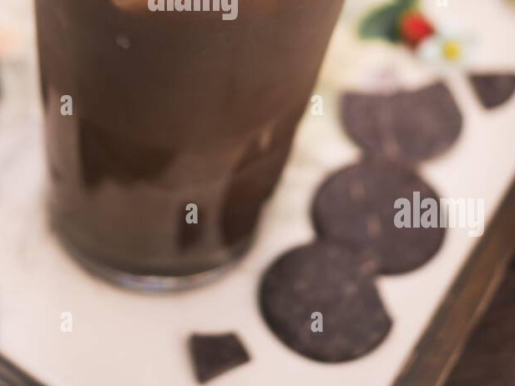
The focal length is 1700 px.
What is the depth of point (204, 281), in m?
0.424
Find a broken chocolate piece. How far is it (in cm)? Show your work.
Location: (324, 303)
Edges: (271, 264), (379, 343)
Size in pixels = √((379 - 271)² + (343 - 264)²) = 134 px
Physical size ≈ 3.3 cm
Distance from the camera = focal length · physical size / size in pixels = 1700 · 3.3 / 134 = 41.9 cm
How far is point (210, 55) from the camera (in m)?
0.361
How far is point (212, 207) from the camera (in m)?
0.409
